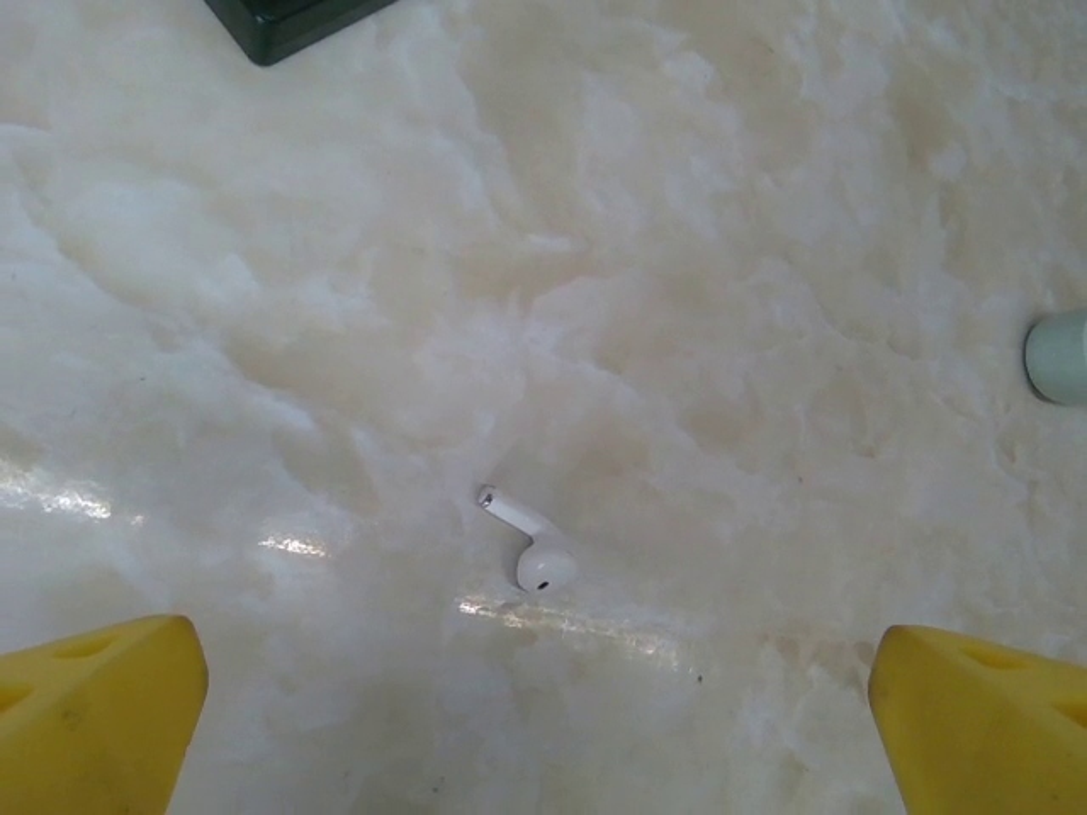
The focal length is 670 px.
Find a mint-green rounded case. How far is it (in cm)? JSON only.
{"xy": [1055, 357], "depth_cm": 27.5}
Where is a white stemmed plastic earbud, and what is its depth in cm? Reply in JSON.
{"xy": [530, 549], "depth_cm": 17.4}
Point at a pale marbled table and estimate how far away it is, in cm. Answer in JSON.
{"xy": [715, 255], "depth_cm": 21.8}
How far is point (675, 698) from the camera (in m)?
0.20
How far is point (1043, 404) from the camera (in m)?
0.29
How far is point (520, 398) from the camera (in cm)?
18.3
